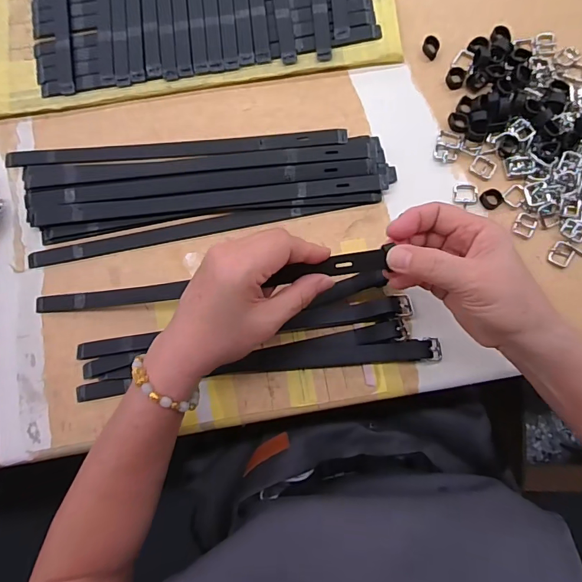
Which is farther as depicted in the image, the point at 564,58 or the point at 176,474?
the point at 176,474

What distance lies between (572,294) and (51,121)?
544 millimetres

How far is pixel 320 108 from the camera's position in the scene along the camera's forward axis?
1.397ft

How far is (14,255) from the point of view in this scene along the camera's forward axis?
16.77 inches

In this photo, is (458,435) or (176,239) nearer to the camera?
(176,239)

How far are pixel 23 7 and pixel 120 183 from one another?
23.9cm

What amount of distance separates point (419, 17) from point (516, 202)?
0.213 m

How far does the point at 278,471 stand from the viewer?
1.501 feet

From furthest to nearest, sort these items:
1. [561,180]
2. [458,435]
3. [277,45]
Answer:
[458,435] > [277,45] > [561,180]

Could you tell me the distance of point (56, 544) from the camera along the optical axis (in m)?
0.321

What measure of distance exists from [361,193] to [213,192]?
0.145 meters

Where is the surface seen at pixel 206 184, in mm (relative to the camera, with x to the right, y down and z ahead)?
(-84, -105, 416)

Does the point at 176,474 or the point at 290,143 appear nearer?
the point at 290,143

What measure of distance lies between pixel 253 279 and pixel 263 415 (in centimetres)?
16.1

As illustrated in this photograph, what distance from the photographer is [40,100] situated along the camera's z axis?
44.1 centimetres

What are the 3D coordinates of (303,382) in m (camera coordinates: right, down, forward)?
(0.011, 0.084, 0.384)

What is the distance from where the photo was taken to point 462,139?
40.6 centimetres

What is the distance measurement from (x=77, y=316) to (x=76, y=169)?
0.487 feet

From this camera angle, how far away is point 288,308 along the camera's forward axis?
0.999 feet

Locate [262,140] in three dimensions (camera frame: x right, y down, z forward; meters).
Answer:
(-0.028, -0.151, 0.423)

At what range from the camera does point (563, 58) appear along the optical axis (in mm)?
409

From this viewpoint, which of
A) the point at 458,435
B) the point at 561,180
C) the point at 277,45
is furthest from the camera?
the point at 458,435

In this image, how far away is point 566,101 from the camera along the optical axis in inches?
15.66
